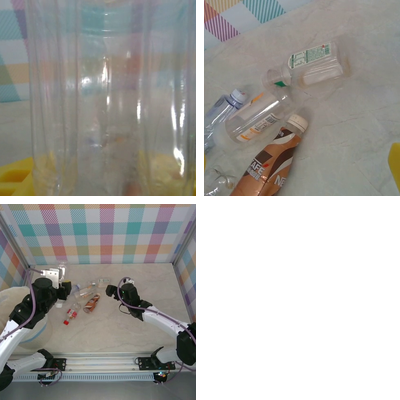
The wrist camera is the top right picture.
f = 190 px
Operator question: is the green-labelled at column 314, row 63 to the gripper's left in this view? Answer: Nope.
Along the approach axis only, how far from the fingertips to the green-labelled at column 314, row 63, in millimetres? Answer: Around 208 mm.
